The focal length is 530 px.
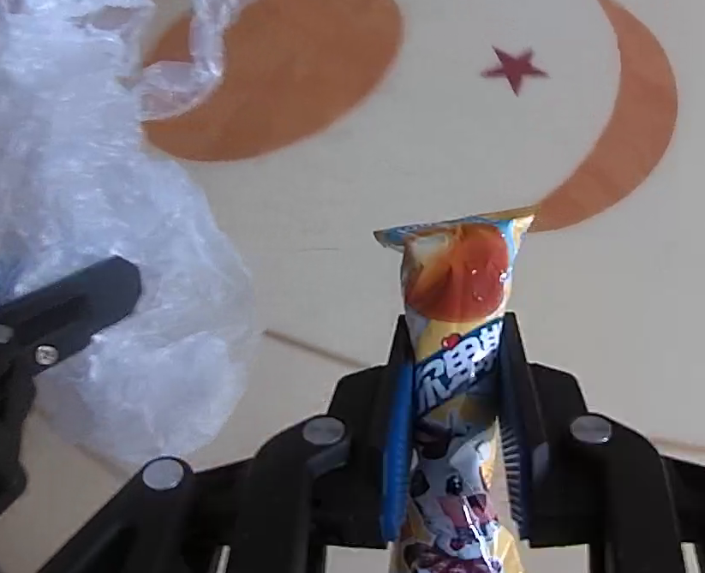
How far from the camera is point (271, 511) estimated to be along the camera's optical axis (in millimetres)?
67

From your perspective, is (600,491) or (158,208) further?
(158,208)

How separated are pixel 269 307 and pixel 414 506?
170 millimetres

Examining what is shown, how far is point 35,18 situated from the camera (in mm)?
108

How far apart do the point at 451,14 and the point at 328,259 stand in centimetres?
18.4

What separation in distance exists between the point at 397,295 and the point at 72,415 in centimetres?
15.3

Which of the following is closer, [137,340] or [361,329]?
[137,340]

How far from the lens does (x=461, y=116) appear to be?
0.271 meters

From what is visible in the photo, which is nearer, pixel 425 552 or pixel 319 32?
pixel 425 552

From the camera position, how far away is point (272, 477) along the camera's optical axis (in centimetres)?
7.3

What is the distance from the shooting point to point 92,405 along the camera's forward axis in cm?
12.9

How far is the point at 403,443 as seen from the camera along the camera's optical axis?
0.082 meters

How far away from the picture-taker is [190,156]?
0.310 m

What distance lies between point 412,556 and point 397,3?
33.4 centimetres

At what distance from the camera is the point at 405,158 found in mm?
269

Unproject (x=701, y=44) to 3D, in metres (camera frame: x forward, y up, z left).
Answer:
(0.251, 0.149, -0.215)

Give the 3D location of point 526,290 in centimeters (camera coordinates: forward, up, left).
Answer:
(22.6, -0.3, -7.7)

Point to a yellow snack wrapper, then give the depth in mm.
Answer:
[459,329], 101 mm
